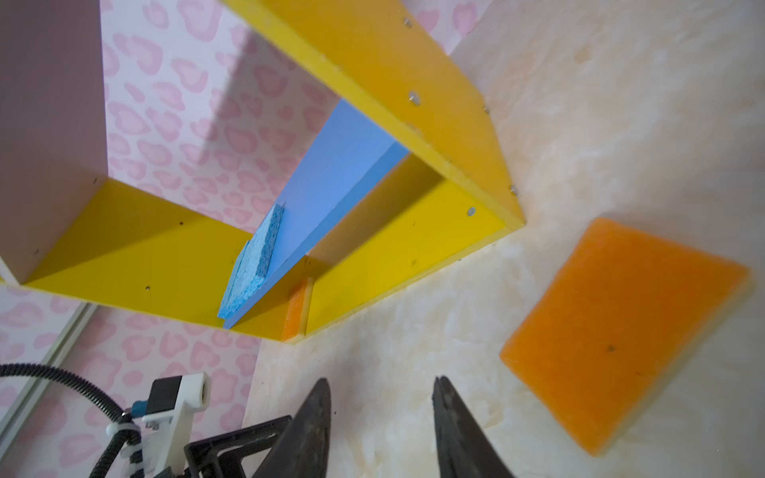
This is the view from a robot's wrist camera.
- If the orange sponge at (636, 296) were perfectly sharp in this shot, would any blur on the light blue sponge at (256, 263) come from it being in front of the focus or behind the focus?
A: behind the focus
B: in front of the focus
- A
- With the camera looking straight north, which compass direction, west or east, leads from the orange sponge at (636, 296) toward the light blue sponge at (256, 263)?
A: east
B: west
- B
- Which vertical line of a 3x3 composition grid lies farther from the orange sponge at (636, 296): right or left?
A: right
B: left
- B
